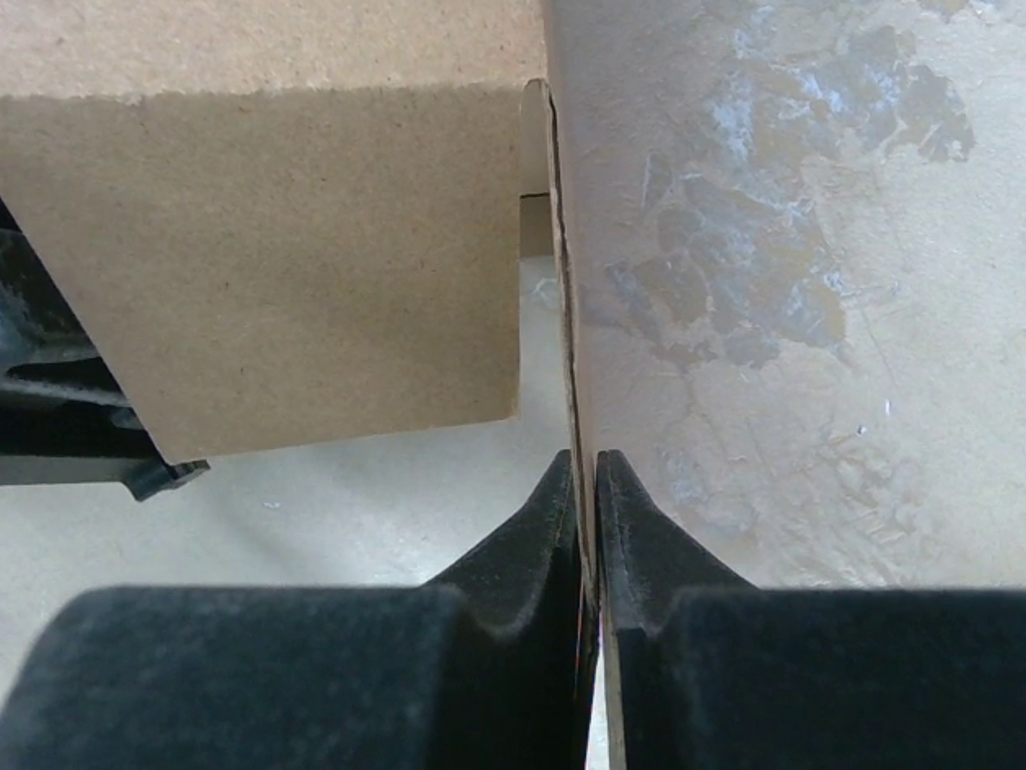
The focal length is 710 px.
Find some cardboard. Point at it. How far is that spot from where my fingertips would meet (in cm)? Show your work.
Where the fingertips would meet: pixel (588, 463), depth ~ 15.0 cm
Cardboard: pixel (249, 152), depth ~ 7.9 cm
Ahead = object depth - fingertip depth = 7.9 - 15.0 = -7.1 cm
Right of the fingertips ~ -3.7 cm
Down from the fingertips ~ -4.2 cm
Distance = sqrt(ahead**2 + right**2 + down**2) = sqrt((-7.1)**2 + (-3.7)**2 + (-4.2)**2) = 9.0 cm
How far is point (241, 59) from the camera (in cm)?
7.5
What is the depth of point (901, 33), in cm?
25.6
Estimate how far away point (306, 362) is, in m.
0.102
